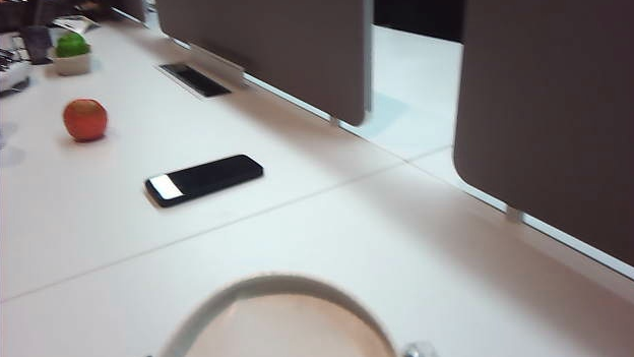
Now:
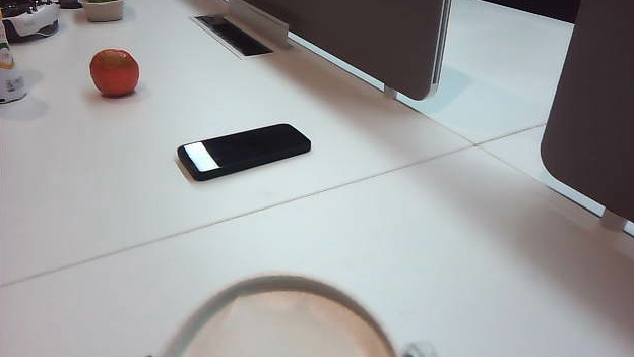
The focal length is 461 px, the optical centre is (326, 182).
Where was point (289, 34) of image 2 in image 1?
[245, 75]
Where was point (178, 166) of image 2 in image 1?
[145, 196]
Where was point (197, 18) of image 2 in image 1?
[161, 66]
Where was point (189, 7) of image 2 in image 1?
[153, 56]
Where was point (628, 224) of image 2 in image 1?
[526, 216]
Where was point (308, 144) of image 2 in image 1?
[260, 170]
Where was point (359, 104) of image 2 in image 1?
[308, 133]
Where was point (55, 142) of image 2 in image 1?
[33, 184]
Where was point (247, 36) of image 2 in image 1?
[207, 79]
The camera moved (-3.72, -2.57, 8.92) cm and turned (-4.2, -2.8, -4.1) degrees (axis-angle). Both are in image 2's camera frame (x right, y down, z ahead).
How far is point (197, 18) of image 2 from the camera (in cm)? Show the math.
Match in image 1: (161, 66)
Lens distortion: small
With the camera's turn undone = (161, 66) rotated by (4.2, 2.8, 4.1) degrees = (193, 21)
Shift in x = 193 − 197 = -4 px, too small to triangulate
Depth ≈ 118.2 cm
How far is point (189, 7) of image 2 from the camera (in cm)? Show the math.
Match in image 1: (153, 56)
Lens distortion: small
With the camera's turn undone = (153, 56) rotated by (4.2, 2.8, 4.1) degrees = (185, 10)
Shift in x = 185 − 189 = -4 px, too small to triangulate
Depth ≈ 131.8 cm
